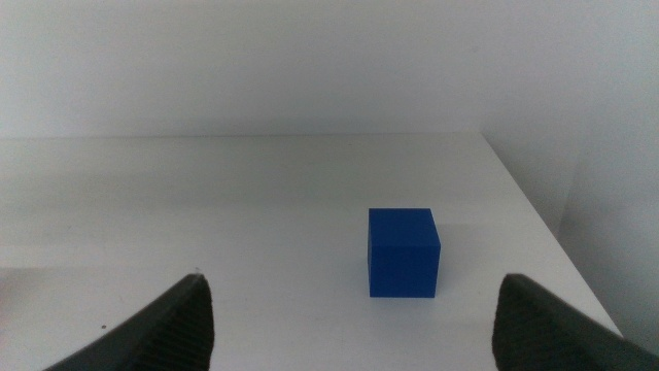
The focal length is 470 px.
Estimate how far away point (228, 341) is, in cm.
33.2
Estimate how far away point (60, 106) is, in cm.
63.2
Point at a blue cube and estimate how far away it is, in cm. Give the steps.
Location: (404, 238)
Opposite edges: (404, 208), (404, 297)
Span in the image = 297 - 208 = 89 px
Actual span ≈ 6.9 cm
Distance = focal length × actual span / span in the image = 470 × 6.9 / 89 = 36.4 cm
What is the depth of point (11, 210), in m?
0.469
